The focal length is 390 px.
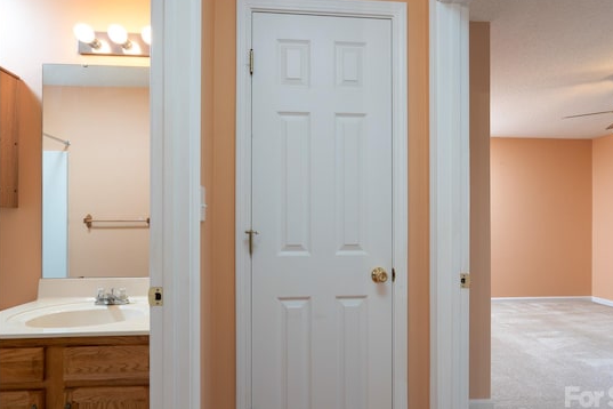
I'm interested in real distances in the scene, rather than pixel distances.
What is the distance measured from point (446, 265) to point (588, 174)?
19.7ft

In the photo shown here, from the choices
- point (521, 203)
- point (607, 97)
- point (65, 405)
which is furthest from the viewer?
point (521, 203)

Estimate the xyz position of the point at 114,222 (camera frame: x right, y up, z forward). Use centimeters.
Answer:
(-100, -9, 205)

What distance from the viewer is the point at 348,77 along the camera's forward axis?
1.84 metres

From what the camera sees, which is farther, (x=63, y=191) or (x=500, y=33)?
(x=500, y=33)

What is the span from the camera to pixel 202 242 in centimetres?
149

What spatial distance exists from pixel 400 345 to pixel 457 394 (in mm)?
311

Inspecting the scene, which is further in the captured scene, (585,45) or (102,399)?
(585,45)

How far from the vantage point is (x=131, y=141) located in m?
2.08

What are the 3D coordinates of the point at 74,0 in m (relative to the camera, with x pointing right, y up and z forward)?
(-1.21, 1.06, 2.07)

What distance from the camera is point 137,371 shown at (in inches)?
60.0

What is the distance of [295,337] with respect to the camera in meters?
1.80

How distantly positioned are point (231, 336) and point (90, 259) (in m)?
0.88

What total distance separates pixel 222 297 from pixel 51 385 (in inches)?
27.6

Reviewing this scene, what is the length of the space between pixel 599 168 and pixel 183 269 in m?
6.92

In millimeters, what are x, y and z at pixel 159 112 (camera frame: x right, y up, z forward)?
(-478, 298, 1277)

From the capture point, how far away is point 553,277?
6057 millimetres

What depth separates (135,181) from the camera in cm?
207

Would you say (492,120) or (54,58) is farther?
(492,120)

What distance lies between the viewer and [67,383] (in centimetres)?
151

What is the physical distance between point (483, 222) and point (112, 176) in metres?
2.29

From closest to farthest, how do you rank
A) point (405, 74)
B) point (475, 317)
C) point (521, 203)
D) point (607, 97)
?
1. point (405, 74)
2. point (475, 317)
3. point (607, 97)
4. point (521, 203)

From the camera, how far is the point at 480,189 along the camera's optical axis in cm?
258
